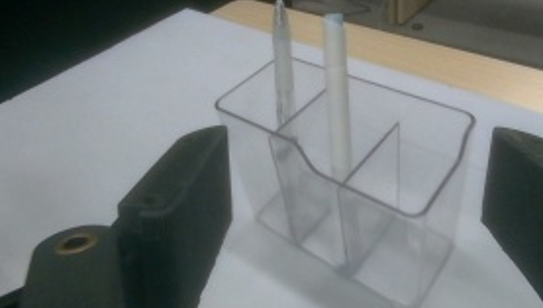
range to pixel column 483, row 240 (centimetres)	25.9
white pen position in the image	column 336, row 97
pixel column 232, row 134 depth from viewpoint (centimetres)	24.5
